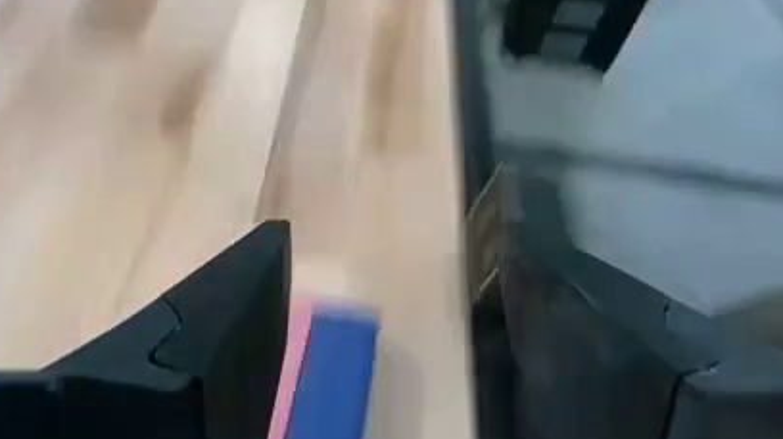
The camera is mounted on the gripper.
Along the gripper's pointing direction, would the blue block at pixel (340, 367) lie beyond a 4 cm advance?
Yes

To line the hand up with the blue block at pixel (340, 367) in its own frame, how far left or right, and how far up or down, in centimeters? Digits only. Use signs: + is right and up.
[-1.2, -9.8]

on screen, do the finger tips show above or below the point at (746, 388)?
Above

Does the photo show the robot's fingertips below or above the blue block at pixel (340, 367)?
Above

